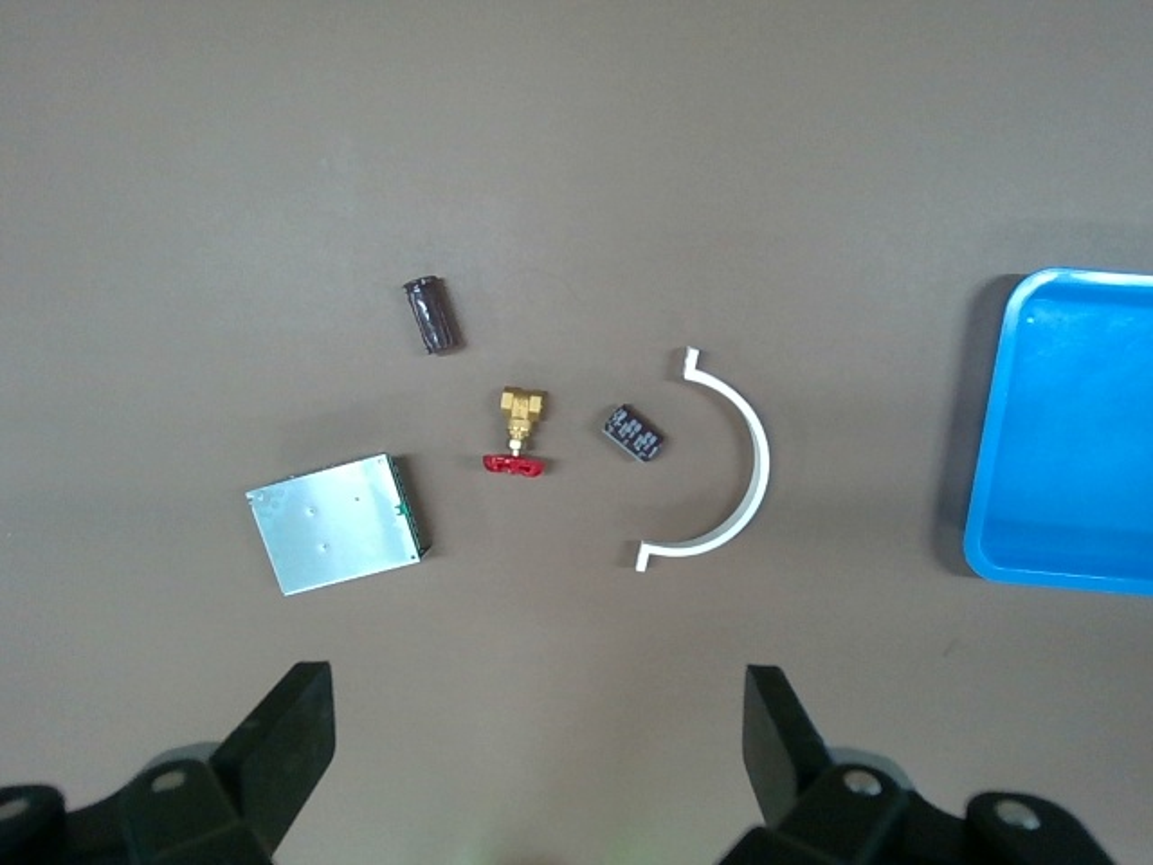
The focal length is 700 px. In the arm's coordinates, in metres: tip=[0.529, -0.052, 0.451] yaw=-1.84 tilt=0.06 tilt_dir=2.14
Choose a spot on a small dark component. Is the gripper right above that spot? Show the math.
Small dark component: at (626, 427)
Where the gripper would land: (590, 443)
Offset right in the image ≈ 0.031 m
Offset up in the image ≈ 0.017 m
Image right, in the arm's axes = (cos(yaw), sin(yaw)) = (cos(-1.84), sin(-1.84)) = (-0.266, -0.964)
Image up, in the arm's axes = (-sin(yaw), cos(yaw)) = (0.964, -0.266)
Move = offset right × image right + offset up × image up = 0.031 × (-0.266, -0.964) + 0.017 × (0.964, -0.266) = (0.008, -0.034) m
New position = tip + move = (0.529, -0.052) + (0.008, -0.034) = (0.537, -0.086) m
Length of the move = √(0.008² + (-0.034)²) = 0.035 m
Lined up (within 0.02 m)? 0.035 ≥ 0.02, so no
